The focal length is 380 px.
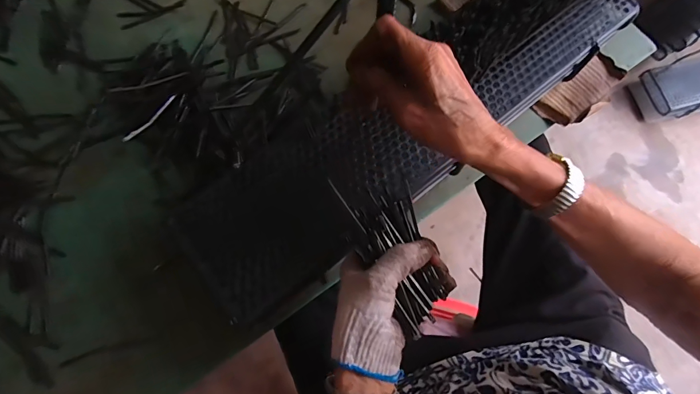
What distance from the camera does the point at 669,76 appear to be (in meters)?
1.201

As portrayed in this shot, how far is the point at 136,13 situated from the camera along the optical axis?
1.777 feet

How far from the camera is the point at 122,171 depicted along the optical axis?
48.3cm

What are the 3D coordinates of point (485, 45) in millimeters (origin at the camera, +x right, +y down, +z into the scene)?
(149, -167, 408)

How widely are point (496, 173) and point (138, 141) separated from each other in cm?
43.8

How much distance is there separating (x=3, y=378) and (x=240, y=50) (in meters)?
0.465

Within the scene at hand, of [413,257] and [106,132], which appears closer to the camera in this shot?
[413,257]

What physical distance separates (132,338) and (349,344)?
0.995 ft

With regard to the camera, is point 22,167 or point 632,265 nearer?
point 632,265

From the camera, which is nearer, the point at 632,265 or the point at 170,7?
the point at 632,265

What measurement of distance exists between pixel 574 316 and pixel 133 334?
1.742 feet

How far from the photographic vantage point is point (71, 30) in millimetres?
539

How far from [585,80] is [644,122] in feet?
3.036

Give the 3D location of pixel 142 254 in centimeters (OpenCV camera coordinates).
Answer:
(-25.2, 6.9, 47.1)

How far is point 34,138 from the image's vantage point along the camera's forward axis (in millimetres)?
493

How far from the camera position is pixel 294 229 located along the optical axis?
47.7 cm

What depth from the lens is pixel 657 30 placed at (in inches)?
49.01

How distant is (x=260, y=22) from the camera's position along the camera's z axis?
55.1cm

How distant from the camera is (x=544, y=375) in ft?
1.260

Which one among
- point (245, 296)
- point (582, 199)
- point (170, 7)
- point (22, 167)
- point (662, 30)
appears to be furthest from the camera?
point (662, 30)

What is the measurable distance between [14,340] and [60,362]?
2.40 inches

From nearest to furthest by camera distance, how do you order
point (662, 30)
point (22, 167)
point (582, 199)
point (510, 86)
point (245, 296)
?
point (582, 199) < point (245, 296) < point (510, 86) < point (22, 167) < point (662, 30)

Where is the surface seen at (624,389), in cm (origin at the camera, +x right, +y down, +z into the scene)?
(27.2, 19.0, 37.3)
